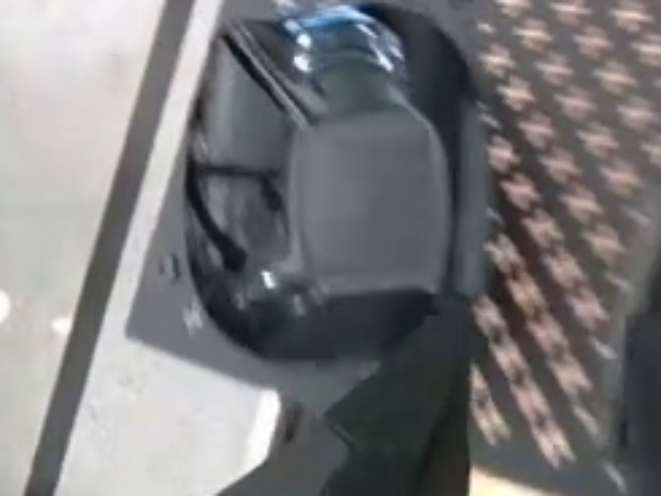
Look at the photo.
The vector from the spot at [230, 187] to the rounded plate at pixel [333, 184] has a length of 2.9 cm.
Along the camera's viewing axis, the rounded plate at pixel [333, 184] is 19.8 cm out.
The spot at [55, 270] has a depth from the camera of 173.2 cm.
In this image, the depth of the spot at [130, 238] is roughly 164.4 cm.
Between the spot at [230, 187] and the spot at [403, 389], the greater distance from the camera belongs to the spot at [230, 187].
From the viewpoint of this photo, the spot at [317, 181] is 20.0 cm away.
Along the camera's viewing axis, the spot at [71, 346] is 167.8 cm out.
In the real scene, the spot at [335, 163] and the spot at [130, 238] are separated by 148.6 cm, point to point.
